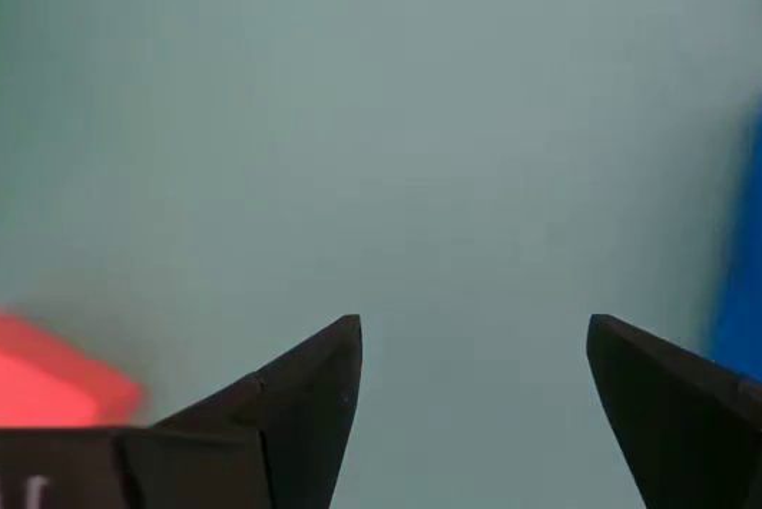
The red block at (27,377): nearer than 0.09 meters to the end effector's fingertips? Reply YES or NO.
NO.

